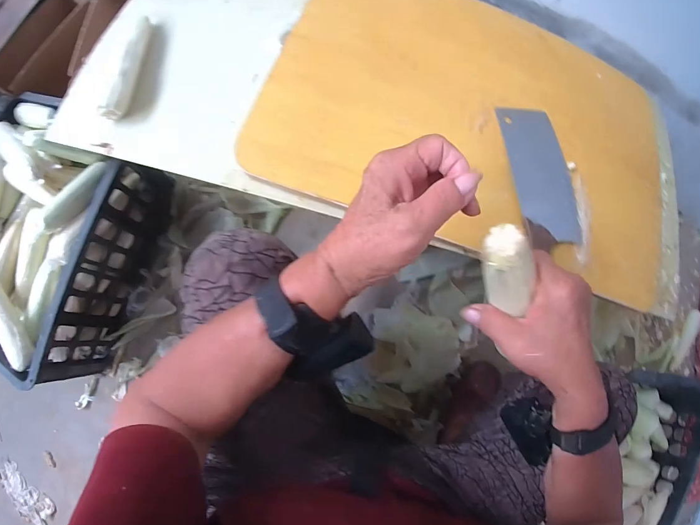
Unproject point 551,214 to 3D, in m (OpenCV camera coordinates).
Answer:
(0.243, -0.052, 0.413)

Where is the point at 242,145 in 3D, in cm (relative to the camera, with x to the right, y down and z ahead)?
(-11.6, -12.8, 39.6)

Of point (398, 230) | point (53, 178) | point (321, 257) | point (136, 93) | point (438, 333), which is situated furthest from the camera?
point (438, 333)

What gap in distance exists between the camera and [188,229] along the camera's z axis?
2.280 ft

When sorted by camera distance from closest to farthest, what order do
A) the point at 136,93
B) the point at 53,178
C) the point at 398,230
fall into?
1. the point at 398,230
2. the point at 136,93
3. the point at 53,178

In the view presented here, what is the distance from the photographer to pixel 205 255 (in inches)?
11.87

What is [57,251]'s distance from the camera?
43.9cm

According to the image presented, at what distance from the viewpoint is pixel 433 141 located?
235 millimetres

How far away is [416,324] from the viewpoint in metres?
0.664

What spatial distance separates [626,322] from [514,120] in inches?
21.49

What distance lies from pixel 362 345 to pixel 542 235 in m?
0.251

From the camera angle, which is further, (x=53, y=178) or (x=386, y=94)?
(x=53, y=178)

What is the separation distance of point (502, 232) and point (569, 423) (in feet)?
0.550

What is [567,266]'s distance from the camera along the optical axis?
1.331ft

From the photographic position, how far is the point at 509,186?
0.420 metres

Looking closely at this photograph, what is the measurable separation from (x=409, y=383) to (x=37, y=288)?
607mm

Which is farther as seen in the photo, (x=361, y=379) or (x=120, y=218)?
(x=361, y=379)

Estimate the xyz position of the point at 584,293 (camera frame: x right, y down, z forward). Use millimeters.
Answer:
(186, 28, 262)

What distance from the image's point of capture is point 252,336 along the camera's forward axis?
25.1 cm

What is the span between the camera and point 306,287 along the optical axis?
0.243 meters

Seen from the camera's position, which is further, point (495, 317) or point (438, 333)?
point (438, 333)

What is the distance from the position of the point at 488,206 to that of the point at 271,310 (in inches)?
11.19

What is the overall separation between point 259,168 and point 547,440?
0.386 m
